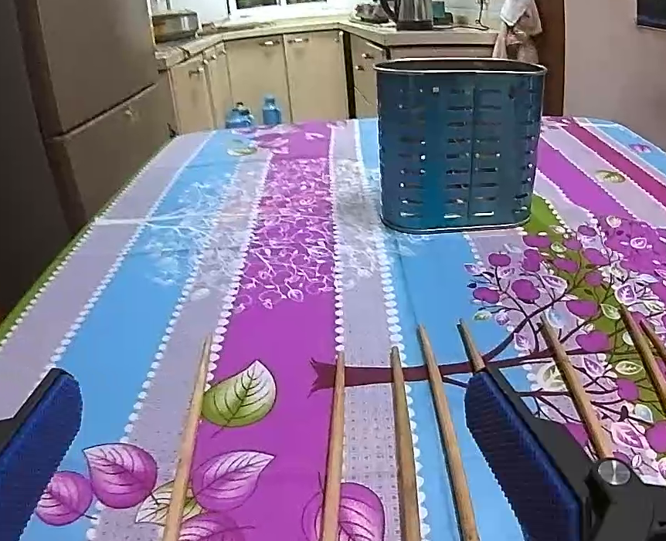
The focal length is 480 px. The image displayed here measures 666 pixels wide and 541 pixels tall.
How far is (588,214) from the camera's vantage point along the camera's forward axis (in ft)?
1.395

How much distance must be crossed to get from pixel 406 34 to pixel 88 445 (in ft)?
5.572

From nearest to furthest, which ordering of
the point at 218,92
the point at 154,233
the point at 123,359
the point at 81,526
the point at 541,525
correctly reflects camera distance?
the point at 541,525 → the point at 81,526 → the point at 123,359 → the point at 154,233 → the point at 218,92

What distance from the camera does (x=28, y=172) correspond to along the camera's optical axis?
2.557 ft

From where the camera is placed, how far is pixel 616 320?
0.297 m

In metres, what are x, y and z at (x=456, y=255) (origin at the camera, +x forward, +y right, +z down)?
(0.382, 0.101, -0.011)

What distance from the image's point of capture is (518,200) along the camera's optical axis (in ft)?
1.333

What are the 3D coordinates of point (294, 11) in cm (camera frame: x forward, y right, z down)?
(317.2, -24.2, -192.5)

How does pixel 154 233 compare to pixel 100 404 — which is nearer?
pixel 100 404

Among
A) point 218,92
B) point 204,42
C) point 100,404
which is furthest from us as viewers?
point 218,92

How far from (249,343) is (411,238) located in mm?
179

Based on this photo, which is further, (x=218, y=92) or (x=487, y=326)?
(x=218, y=92)

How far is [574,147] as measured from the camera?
60.5 centimetres

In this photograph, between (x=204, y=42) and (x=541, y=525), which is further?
(x=204, y=42)

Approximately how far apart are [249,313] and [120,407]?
115 millimetres

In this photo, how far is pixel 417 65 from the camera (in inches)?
15.90

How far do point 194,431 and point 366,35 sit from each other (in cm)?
200.9

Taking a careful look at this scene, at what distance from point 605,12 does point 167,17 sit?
8.460ft

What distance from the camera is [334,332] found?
313 millimetres

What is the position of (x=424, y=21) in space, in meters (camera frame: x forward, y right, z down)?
(1.665, 0.386, -0.961)

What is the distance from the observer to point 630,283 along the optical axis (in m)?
0.331

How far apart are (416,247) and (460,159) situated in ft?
0.272

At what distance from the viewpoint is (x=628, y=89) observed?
1447mm
